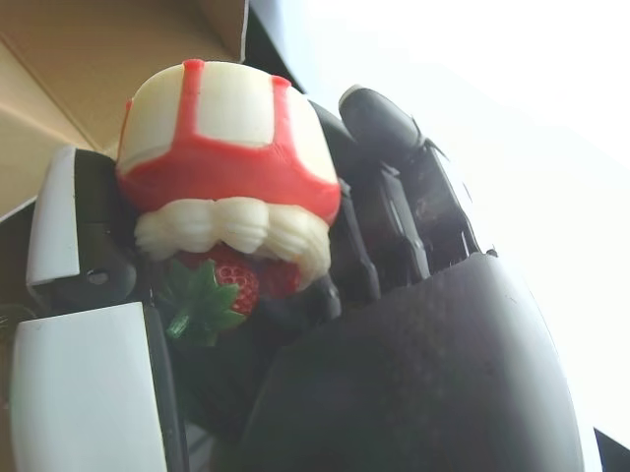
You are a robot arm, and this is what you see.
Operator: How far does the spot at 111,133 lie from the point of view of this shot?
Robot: Roughly 9.6 inches from the viewpoint.
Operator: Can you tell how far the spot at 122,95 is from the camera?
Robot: Close to 9.7 inches.
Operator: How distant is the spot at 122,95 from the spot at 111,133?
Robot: Best guess: 1.2 inches.
